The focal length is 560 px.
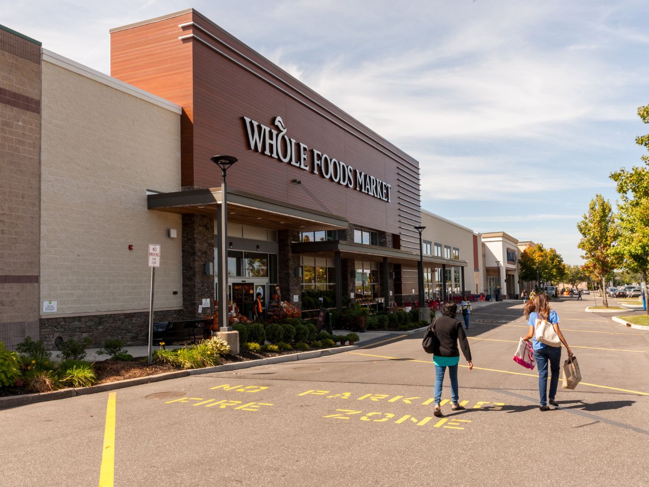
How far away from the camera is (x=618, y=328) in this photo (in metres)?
24.7

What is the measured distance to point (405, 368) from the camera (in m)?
13.6

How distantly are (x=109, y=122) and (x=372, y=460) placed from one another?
16.3 m

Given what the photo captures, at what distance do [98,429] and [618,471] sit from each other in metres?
6.64

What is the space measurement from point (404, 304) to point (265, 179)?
21881 millimetres

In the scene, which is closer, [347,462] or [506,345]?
[347,462]

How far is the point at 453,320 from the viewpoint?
8843mm

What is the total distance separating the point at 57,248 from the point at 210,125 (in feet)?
26.8

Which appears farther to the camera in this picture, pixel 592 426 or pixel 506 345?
pixel 506 345

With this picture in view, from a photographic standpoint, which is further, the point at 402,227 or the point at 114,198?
the point at 402,227

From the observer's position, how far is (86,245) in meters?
17.7

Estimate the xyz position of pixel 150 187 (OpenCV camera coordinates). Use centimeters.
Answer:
(-624, -200, 2030)

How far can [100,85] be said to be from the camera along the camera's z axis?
61.4 ft

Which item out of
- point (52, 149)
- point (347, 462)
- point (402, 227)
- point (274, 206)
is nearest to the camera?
point (347, 462)

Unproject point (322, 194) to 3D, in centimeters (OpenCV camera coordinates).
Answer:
(-11, -281, 3183)

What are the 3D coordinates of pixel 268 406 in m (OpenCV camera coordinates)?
(-0.93, 2.69, 9.27)

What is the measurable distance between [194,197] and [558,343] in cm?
1319

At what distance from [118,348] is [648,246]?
25967 millimetres

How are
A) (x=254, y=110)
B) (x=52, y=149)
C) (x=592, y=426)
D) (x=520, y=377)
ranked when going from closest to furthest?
(x=592, y=426) → (x=520, y=377) → (x=52, y=149) → (x=254, y=110)

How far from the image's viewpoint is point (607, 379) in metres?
11.6

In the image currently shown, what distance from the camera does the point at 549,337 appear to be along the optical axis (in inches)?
335

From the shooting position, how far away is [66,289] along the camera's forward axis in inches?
670

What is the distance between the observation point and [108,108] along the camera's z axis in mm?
18986
